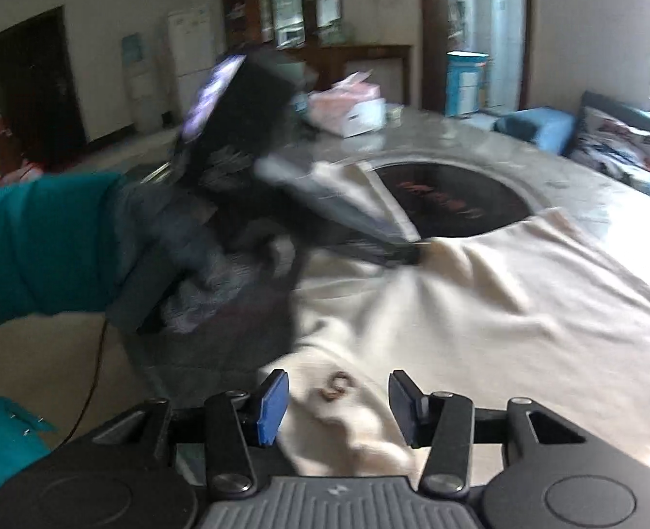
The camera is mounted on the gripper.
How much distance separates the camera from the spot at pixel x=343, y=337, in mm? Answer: approx. 219 millimetres
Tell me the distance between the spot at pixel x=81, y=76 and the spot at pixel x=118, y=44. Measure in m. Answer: approx. 0.579 metres
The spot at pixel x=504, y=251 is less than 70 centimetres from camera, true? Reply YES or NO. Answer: YES
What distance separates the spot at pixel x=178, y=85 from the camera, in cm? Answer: approx. 364.0 centimetres
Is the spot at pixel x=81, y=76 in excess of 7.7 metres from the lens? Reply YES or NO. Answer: NO
